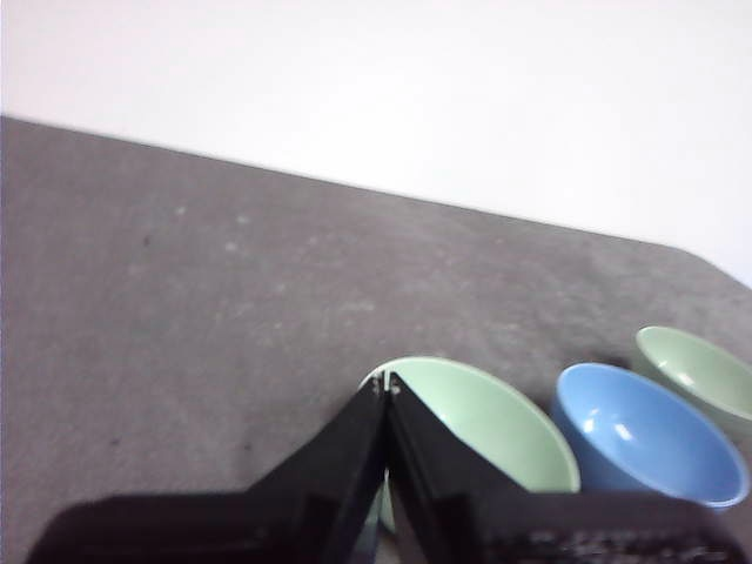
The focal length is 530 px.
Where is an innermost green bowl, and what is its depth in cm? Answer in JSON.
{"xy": [489, 416], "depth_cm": 37.6}
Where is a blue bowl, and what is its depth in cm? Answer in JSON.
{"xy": [636, 437], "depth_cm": 44.6}
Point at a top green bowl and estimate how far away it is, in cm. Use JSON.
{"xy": [693, 367], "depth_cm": 57.9}
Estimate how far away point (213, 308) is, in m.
0.445
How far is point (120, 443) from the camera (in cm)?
30.4
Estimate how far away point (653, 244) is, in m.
1.124
